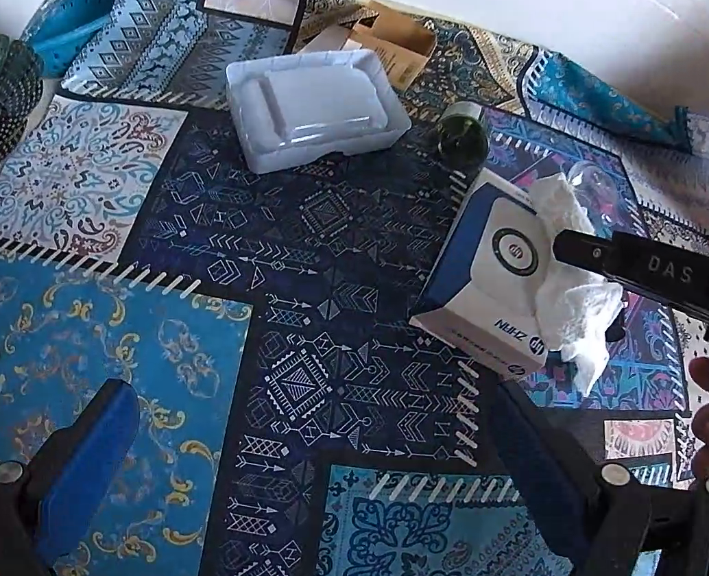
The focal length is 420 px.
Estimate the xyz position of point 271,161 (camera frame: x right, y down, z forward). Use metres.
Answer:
(-0.051, -0.078, 0.248)

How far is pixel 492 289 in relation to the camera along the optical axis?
0.703 ft

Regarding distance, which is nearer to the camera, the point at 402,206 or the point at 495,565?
the point at 495,565

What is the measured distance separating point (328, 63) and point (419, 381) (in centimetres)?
21.5

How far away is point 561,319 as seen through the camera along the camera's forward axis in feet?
0.683

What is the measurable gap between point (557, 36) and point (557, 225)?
0.274 meters

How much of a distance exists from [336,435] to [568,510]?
0.456ft

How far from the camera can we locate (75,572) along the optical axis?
13.1 cm

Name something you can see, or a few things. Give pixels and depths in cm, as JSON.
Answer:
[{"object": "towel", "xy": [575, 312], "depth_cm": 20.6}, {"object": "white plastic tray", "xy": [312, 108], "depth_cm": 24.8}]

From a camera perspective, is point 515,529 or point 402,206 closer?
point 515,529

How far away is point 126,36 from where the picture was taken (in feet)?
0.851

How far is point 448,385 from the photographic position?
0.720 feet

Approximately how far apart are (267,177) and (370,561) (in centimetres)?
22.8

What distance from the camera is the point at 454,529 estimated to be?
184mm

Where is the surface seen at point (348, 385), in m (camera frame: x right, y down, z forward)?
(-0.002, 0.049, 0.208)

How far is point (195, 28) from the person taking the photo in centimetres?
30.4

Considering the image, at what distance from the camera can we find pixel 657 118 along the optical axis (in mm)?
381
